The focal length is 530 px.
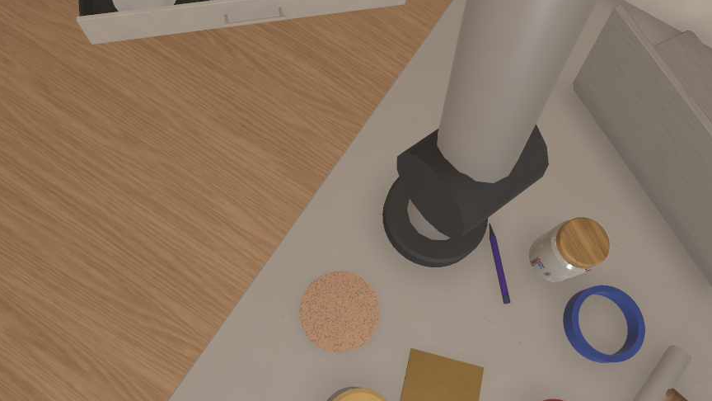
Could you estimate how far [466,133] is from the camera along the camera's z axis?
42.0 centimetres

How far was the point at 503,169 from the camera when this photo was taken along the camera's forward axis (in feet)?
1.518

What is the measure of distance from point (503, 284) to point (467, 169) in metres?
0.261

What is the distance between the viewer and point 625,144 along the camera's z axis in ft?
2.347

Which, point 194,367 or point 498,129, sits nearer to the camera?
point 498,129

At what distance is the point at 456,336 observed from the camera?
653mm

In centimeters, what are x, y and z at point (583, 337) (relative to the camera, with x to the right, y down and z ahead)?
(27.4, 16.6, 64.0)

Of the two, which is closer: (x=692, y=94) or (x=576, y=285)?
(x=576, y=285)

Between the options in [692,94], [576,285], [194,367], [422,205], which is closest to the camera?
[422,205]

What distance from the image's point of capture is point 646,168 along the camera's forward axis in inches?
27.41

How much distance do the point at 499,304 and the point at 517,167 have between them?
0.803 ft

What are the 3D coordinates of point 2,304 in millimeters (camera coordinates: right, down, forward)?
(-836, 247, 1262)

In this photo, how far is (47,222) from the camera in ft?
4.370

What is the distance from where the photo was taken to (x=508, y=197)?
505mm

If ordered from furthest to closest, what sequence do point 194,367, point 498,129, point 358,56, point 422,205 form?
1. point 358,56
2. point 194,367
3. point 422,205
4. point 498,129

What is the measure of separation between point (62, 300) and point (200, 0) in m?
0.839

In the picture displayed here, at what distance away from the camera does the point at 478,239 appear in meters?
0.658

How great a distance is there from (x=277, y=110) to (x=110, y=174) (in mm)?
466

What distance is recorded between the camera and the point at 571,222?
611mm

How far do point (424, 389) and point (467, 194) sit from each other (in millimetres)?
276

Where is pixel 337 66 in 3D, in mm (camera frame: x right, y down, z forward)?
(-54, -388, 1540)

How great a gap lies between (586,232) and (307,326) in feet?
1.126

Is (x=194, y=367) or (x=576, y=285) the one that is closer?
(x=194, y=367)
